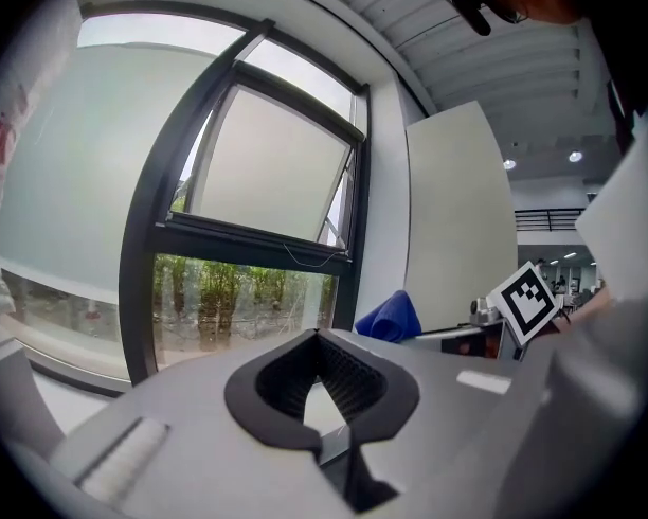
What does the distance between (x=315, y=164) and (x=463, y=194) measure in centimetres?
78.5

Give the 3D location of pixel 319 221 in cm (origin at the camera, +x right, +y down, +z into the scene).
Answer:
(-3.1, -24.6, 102.5)

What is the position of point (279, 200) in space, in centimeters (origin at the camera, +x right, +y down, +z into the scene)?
(-24.5, -32.2, 82.4)

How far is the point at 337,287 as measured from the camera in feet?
3.005

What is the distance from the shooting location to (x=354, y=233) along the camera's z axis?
84.9cm

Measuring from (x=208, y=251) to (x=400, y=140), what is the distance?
1.070 meters

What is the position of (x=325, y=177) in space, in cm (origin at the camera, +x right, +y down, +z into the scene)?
(1.2, -52.3, 94.7)

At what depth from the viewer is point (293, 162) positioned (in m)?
0.807

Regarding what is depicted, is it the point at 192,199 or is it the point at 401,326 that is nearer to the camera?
the point at 401,326

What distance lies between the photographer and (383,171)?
2.644ft

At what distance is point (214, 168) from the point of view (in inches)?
23.96

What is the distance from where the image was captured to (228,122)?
1.823 ft

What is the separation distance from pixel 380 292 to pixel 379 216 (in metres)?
0.392

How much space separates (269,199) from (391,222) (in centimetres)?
63.8

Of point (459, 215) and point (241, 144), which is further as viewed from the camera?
point (241, 144)

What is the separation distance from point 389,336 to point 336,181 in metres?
1.012

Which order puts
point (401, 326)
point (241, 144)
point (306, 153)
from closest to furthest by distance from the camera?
point (401, 326) → point (241, 144) → point (306, 153)

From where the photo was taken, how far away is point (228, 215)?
0.701 m

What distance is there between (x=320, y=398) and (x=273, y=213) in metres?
0.997

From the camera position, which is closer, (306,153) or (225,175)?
(225,175)

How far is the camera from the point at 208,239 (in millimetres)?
458

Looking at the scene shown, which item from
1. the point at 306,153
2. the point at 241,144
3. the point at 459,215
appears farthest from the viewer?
the point at 306,153

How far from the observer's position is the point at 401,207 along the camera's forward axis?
27.63 inches
